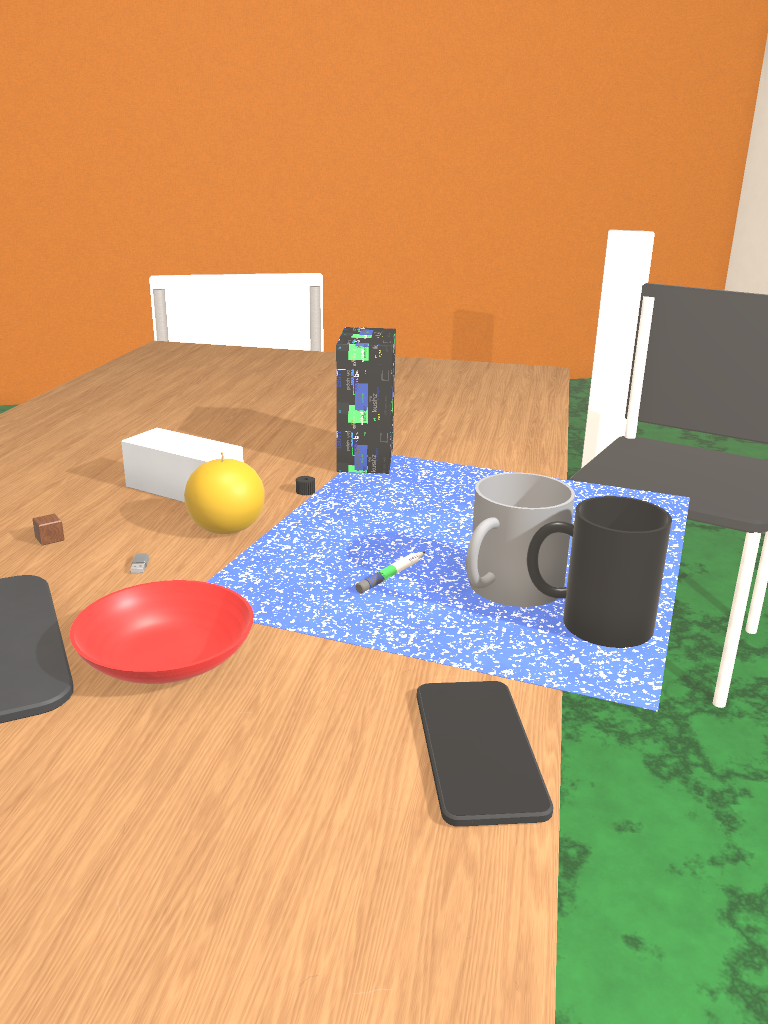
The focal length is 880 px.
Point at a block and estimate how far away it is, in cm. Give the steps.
Location: (169, 460)
Endpoints: (171, 498), (185, 434)
Size in pixels = √((185 - 171)² + (498 - 434)²) = 66 px
Actual size ≈ 8.0 cm
Distance = focal length × actual size / size in pixels = 880 × 8.0 / 66 = 106.7 cm
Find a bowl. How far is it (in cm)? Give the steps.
Location: (162, 630)
Endpoints: (73, 645), (253, 619)
Size in pixels = √((253 - 73)² + (645 - 619)²) = 182 px
Actual size ≈ 13.9 cm
Distance = focal length × actual size / size in pixels = 880 × 13.9 / 182 = 67.2 cm
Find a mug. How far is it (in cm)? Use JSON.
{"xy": [516, 535], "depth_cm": 77.2}
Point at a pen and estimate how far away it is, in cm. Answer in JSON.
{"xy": [388, 572], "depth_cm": 83.7}
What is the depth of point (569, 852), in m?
1.57
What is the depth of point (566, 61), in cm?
402.8
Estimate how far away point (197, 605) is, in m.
0.76
